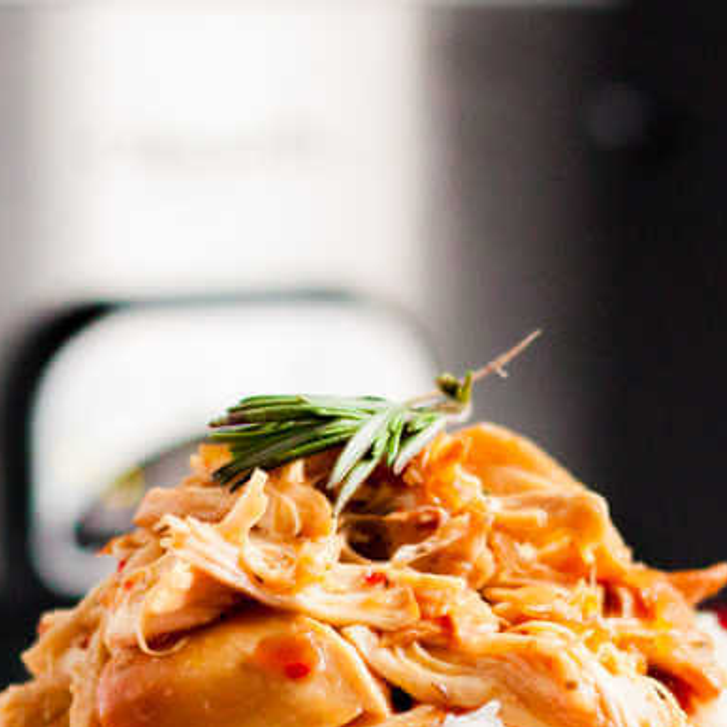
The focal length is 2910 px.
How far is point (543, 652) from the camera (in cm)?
36.3
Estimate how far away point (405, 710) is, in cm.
37.2
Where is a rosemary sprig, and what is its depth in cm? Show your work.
Location: (345, 428)
Edge pixels: (213, 473), (537, 334)
Size in the image = sqrt((537 - 213)**2 + (473 - 334)**2) = 353 px
Real size ~ 4.7 cm
Depth = focal length * real size / size in the image = 2910 * 4.7 / 353 = 38.7 cm
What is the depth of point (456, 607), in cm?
36.9
